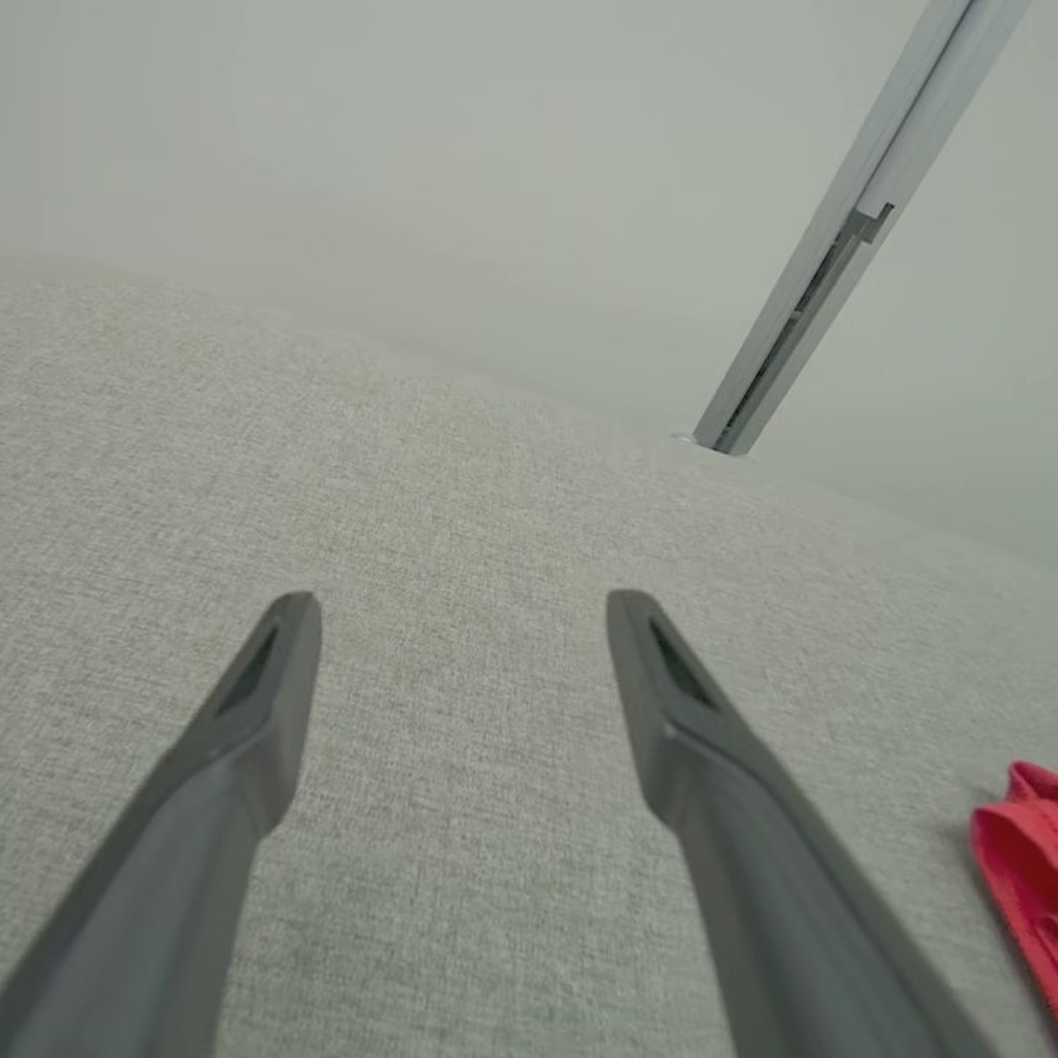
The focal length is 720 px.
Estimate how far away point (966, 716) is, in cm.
26.8
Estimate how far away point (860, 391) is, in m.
0.752
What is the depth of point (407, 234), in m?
0.700
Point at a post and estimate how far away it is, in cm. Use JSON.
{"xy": [836, 234], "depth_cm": 67.3}
